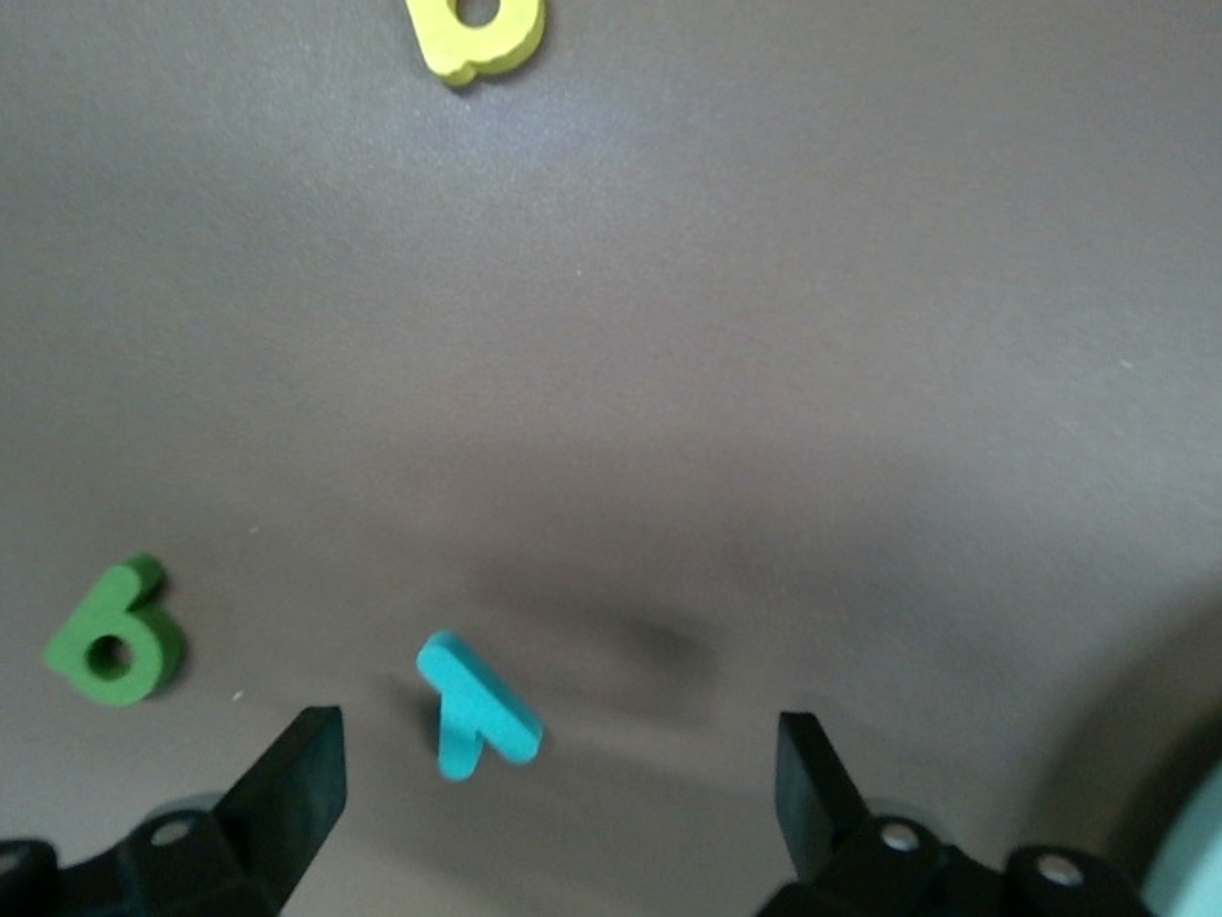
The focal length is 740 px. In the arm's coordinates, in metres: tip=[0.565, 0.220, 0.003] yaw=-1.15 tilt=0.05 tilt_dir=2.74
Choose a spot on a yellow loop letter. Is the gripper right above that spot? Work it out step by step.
Yellow loop letter: pixel (461, 48)
Spot straight below the gripper: (570, 712)
Error right in the image ≈ -0.017 m
Error up in the image ≈ 0.141 m
Image right, in the arm's axes = (cos(yaw), sin(yaw)) = (cos(-1.15), sin(-1.15)) = (0.408, -0.913)
Image up, in the arm's axes = (-sin(yaw), cos(yaw)) = (0.913, 0.408)
Move = error right * image right + error up * image up = -0.017 * (0.408, -0.913) + 0.141 * (0.913, 0.408) = (0.122, 0.073) m
New position = tip + move = (0.565, 0.220) + (0.122, 0.073) = (0.687, 0.293) m
Distance to move = sqrt(0.122^2 + 0.073^2) = 0.142 m
Lined up (within 0.02 m)? 0.142 >= 0.02, so no
